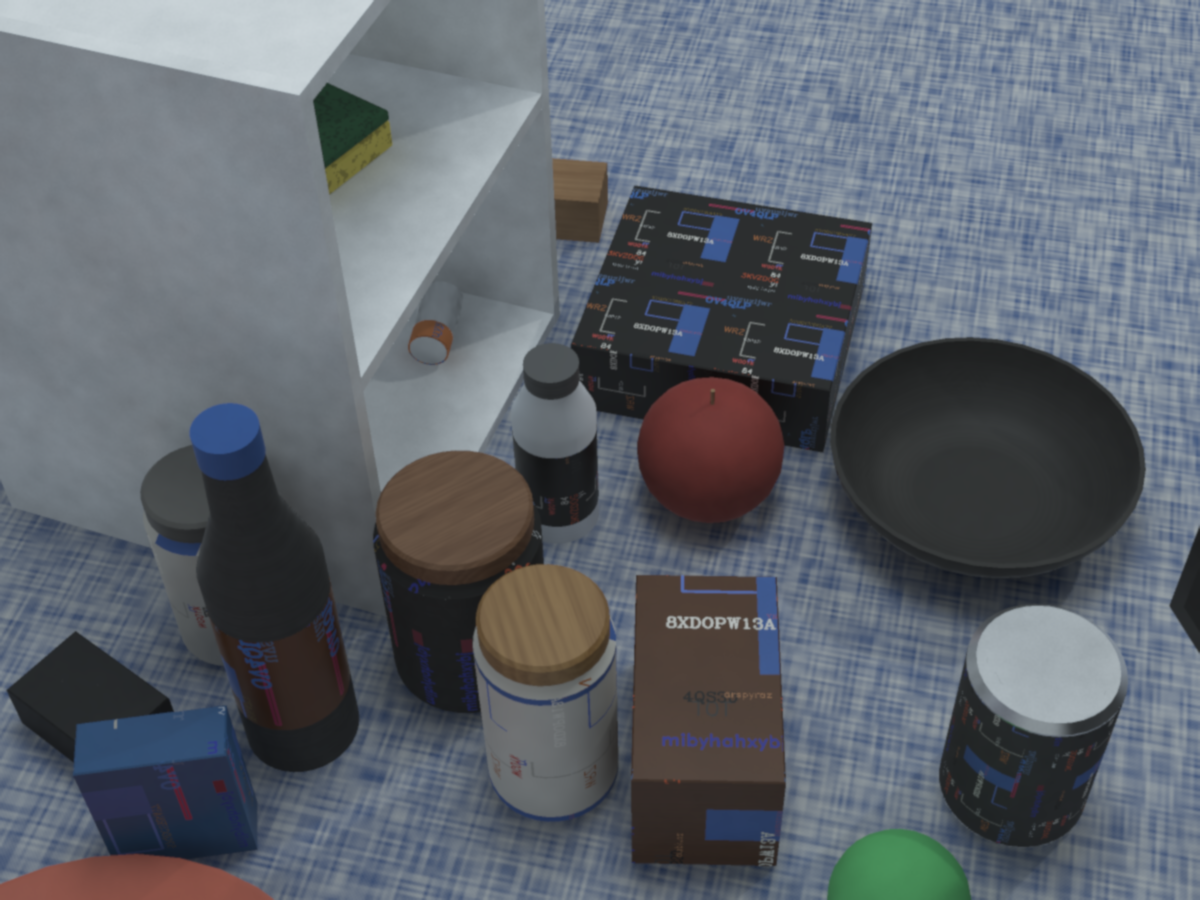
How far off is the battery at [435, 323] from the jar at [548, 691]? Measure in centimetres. About 35.0 cm
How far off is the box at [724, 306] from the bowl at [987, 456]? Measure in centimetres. About 18.1 cm
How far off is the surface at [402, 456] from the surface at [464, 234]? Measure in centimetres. About 15.4 cm
